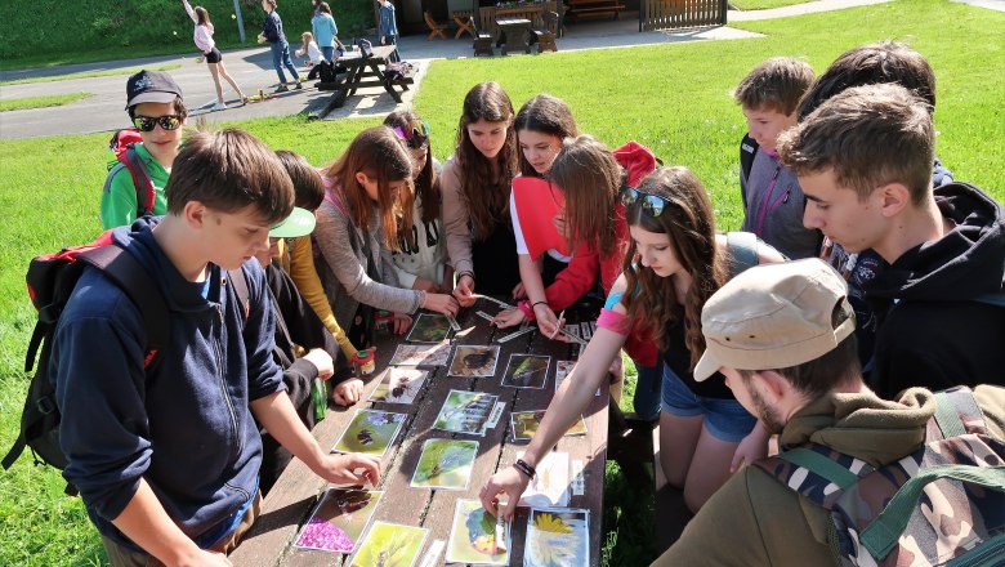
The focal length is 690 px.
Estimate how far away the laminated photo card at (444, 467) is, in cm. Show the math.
Opposite edges: (409, 486), (478, 442)
Physical span ≈ 28.8 cm
Span in pixels = √((478 - 409)² + (486 - 442)²) = 82 px
Distance from the camera = focal length · physical span / span in pixels = 690 · 28.8 / 82 = 242.3 cm
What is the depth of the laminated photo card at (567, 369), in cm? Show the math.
Opposite edges: (555, 391), (600, 391)
Physical span ≈ 19.9 cm
Span in pixels = 600 - 555 = 45 px
Distance from the camera = focal length · physical span / span in pixels = 690 · 19.9 / 45 = 305.1 cm
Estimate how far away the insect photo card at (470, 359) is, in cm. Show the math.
Opposite edges: (451, 361), (497, 361)
Physical span ≈ 21.0 cm
Span in pixels = 497 - 451 = 46 px
Distance from the camera = focal length · physical span / span in pixels = 690 · 21.0 / 46 = 315.0 cm
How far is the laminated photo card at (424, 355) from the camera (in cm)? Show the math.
Opposite edges: (392, 356), (450, 353)
Physical span ≈ 26.9 cm
Span in pixels = √((450 - 392)² + (356 - 353)²) = 58 px
Distance from the camera = focal length · physical span / span in pixels = 690 · 26.9 / 58 = 320.0 cm
